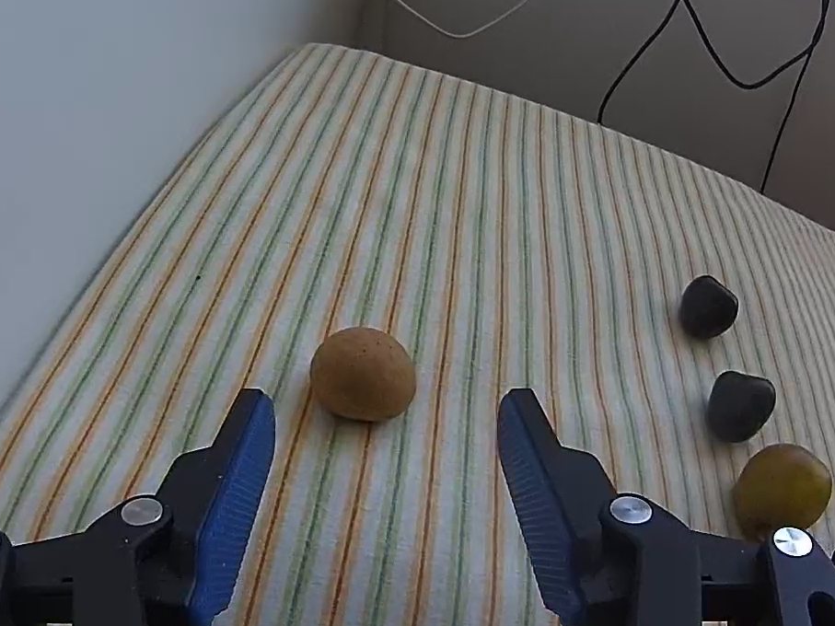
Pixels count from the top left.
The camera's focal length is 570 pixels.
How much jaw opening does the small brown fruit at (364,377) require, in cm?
2.7 cm
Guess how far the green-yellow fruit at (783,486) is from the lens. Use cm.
13.2 cm
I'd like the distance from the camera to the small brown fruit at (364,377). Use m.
0.140 m
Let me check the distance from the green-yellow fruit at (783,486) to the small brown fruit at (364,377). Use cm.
13.4 cm
